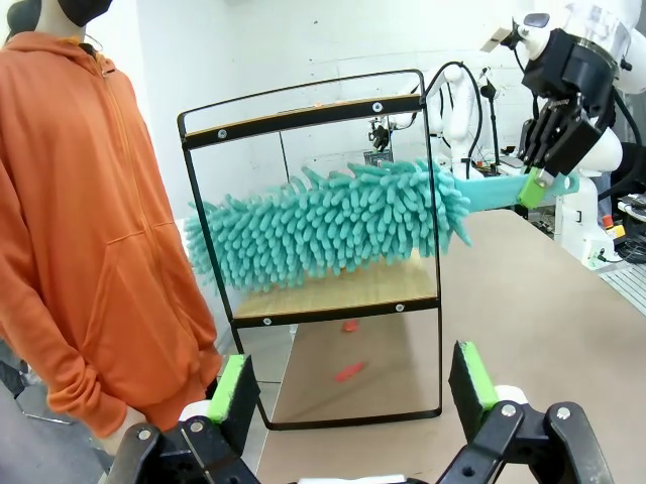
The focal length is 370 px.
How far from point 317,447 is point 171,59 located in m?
2.29

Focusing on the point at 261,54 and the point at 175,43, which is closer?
the point at 175,43

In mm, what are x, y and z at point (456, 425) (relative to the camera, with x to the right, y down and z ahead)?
(149, 199, 359)

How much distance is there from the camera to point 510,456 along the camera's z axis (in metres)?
0.08

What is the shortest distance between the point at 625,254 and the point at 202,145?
121.5cm

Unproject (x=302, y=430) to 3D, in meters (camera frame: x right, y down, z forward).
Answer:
(-0.025, 0.213, 0.392)

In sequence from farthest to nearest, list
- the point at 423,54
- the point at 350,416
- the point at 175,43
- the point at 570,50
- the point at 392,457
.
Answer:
the point at 423,54 > the point at 175,43 > the point at 350,416 > the point at 392,457 > the point at 570,50

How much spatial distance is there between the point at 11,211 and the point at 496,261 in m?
0.85

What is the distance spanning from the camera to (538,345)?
1.483 ft

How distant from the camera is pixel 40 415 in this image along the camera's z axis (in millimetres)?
1299

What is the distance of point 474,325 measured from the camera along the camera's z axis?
53.6cm

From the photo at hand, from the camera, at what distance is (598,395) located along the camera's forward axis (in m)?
0.33

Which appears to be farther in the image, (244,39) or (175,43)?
(244,39)

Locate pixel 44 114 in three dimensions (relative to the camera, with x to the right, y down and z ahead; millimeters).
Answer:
(-353, -169, 345)

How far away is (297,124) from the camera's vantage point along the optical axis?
0.918ft

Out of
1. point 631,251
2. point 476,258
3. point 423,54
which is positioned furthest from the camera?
point 423,54

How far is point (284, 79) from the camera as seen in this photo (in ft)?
10.80

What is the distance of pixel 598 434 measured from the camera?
280 millimetres

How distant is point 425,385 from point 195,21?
9.440 ft

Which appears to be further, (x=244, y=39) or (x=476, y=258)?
(x=244, y=39)

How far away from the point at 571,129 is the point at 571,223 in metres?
0.77

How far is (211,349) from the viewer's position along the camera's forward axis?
675 mm

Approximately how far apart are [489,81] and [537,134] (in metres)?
2.21
